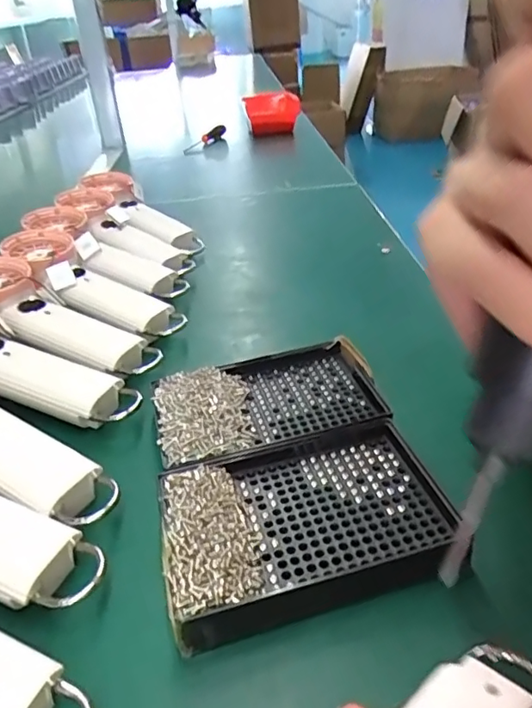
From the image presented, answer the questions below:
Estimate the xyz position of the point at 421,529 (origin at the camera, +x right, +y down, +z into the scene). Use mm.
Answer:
(74, 84, 261)

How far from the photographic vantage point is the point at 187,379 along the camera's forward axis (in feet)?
1.160

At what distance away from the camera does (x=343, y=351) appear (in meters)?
0.384

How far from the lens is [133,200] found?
650mm

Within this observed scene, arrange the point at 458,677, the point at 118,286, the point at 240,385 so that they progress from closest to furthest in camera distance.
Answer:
the point at 458,677
the point at 240,385
the point at 118,286

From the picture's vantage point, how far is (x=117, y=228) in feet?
1.890

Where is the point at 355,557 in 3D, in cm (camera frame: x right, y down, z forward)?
(4.1, 9.3, 24.9)

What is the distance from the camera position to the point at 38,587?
0.244m

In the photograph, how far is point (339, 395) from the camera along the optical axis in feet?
1.145

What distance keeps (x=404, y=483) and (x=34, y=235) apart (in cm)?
39.8

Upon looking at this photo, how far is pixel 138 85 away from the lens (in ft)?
7.904

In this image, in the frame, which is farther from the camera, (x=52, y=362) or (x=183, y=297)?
(x=183, y=297)

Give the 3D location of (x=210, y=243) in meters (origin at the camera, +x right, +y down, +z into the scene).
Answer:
(-0.063, -0.126, 0.625)

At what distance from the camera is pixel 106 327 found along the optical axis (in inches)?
16.86

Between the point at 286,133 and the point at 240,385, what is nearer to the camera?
the point at 240,385

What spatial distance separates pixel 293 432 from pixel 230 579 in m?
0.107

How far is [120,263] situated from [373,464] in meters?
0.324

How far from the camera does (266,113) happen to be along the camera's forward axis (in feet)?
3.768

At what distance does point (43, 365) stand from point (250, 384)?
0.141 m

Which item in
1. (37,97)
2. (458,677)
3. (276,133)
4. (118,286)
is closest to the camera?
(458,677)

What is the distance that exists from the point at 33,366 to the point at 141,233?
0.806 ft

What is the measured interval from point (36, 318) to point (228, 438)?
0.205 m
